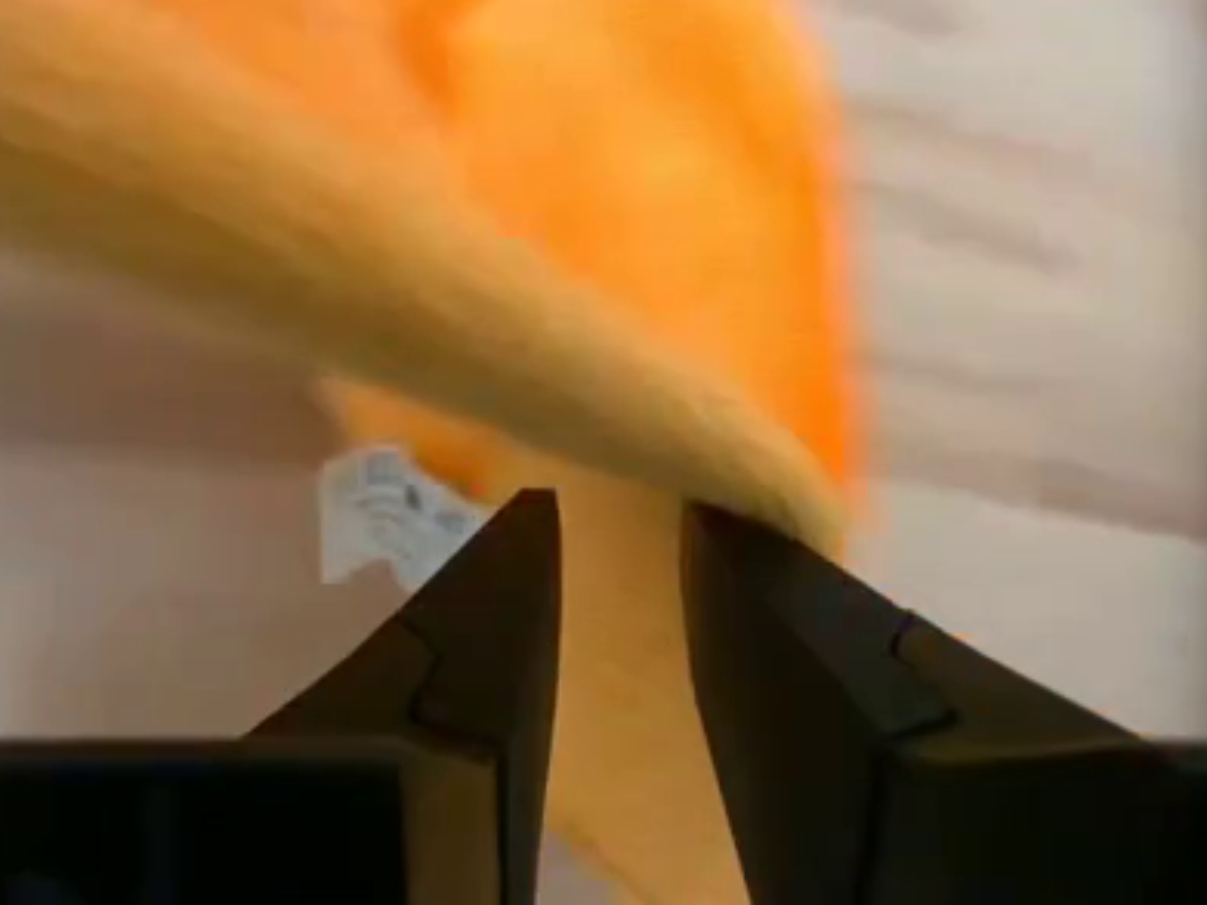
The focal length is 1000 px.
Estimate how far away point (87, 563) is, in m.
0.18
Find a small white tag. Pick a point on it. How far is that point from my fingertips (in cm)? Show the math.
Where the fingertips would meet: pixel (632, 528), depth ≈ 10.9 cm
Small white tag: pixel (399, 520), depth ≈ 19.4 cm
Forward = object depth - fingertip depth = 19.4 - 10.9 = 8.5 cm
Right of the fingertips ≈ -3.7 cm
Down from the fingertips ≈ 1.3 cm
Straight-line distance = √(forward² + right² + down²) = √(8.5² + (-3.7)² + 1.3²) = 9.4 cm
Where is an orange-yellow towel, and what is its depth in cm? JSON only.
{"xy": [331, 57], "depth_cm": 20.3}
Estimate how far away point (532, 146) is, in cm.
21.0
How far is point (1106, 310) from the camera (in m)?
0.24
